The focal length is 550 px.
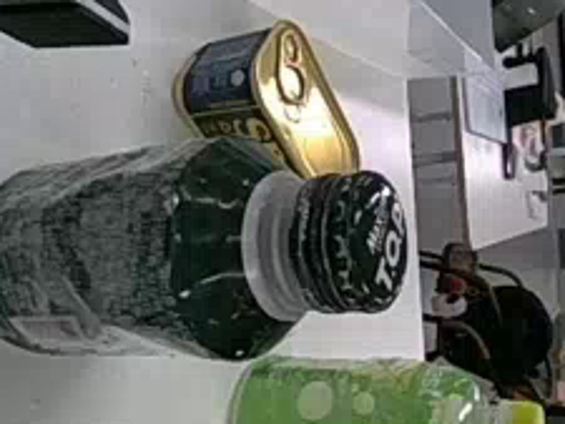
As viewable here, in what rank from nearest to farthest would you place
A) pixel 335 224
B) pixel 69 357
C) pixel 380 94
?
pixel 335 224, pixel 69 357, pixel 380 94

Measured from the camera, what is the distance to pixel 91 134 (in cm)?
23.1

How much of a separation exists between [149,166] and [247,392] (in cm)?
16.4

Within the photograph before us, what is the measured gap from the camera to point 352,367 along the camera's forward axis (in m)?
0.267

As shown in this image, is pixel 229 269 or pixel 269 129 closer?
pixel 229 269

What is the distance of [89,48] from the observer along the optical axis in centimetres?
23.4

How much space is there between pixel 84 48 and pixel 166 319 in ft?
0.445

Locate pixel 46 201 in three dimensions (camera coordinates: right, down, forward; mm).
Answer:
(-64, -2, 168)

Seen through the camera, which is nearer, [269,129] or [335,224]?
[335,224]

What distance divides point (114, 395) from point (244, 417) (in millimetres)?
73

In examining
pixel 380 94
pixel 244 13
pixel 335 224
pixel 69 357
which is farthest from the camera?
pixel 380 94

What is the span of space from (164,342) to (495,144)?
1351 mm

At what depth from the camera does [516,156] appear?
58.86 inches

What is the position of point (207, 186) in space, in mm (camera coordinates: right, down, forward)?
(-18, -6, 143)

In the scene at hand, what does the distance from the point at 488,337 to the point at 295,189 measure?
1.582 metres

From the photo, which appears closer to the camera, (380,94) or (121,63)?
(121,63)

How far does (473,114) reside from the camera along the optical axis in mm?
1152

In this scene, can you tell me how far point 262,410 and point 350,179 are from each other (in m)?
0.173

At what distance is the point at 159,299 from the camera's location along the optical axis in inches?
5.54

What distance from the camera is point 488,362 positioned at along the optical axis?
1539 mm

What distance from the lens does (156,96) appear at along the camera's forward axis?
261 millimetres

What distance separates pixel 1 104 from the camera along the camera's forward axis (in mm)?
202

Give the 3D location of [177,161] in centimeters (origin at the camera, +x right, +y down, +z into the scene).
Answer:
(-2.6, -1.3, 14.9)
